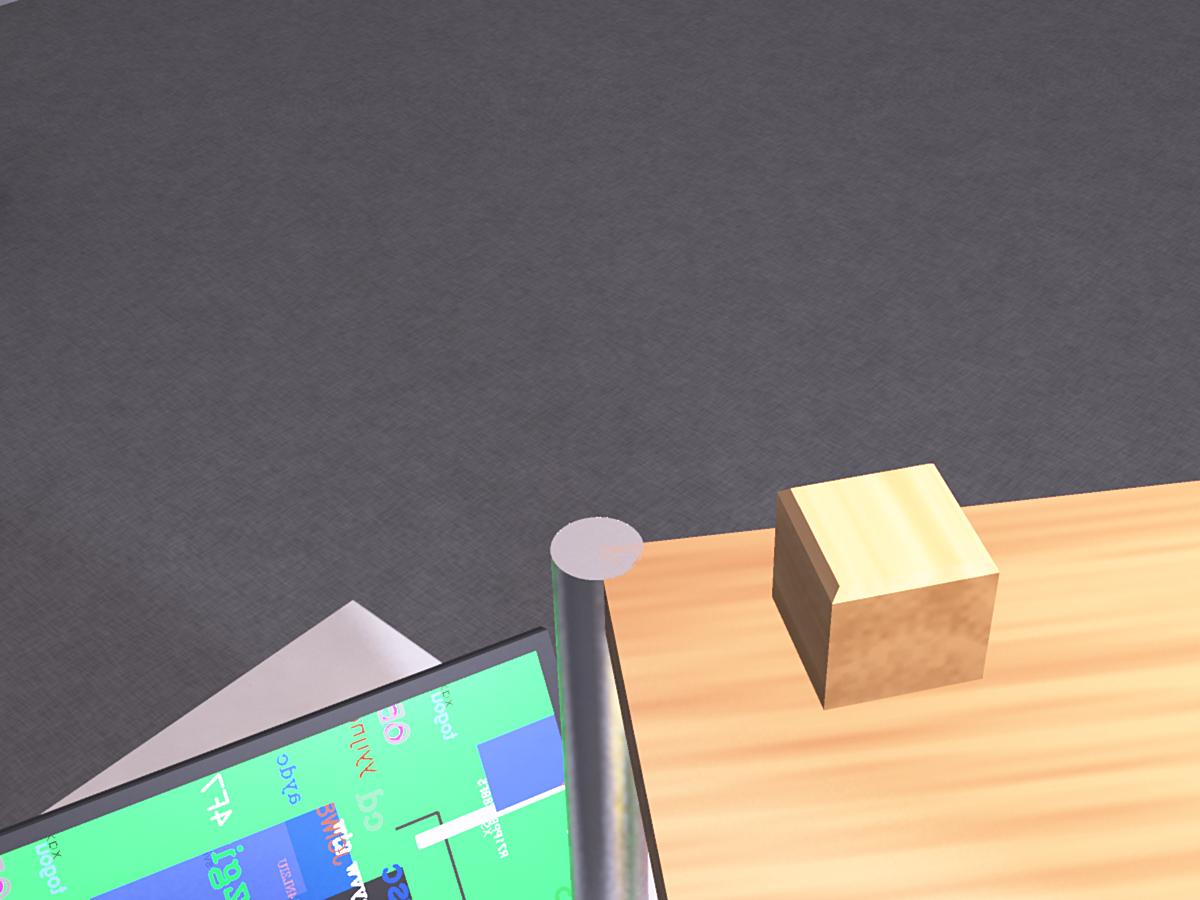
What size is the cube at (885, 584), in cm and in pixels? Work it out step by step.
Physical size ~ 3.1 cm
Edges: (864, 475), (907, 693)
Apparent size = sqrt((907 - 864)**2 + (693 - 475)**2) = 222 px
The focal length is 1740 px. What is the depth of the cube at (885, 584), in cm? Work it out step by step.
Depth = focal length * physical size / apparent size = 1740 * 3.1 / 222 = 24.3 cm
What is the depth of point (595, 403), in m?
2.387
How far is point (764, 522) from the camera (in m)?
2.188
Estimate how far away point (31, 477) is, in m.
2.295
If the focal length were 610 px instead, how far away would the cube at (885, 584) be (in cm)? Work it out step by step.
Depth = focal length * physical size / apparent size = 610 * 3.1 / 222 = 8.5 cm
